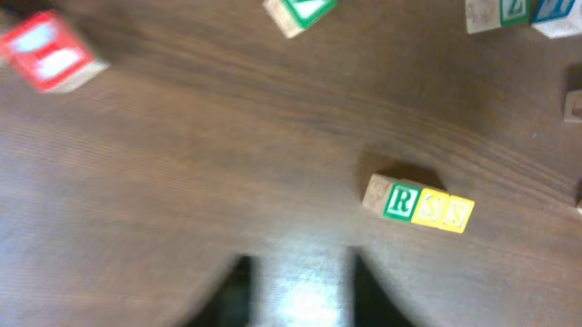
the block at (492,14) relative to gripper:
right: 6.4 in; up: 3.0 in; forward: 7.6 in
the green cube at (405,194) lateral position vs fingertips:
right: 3.6 in
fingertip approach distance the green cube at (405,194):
5.2 in
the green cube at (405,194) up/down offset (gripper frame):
down: 2.1 in
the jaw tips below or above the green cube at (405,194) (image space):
below
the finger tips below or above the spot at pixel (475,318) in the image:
above
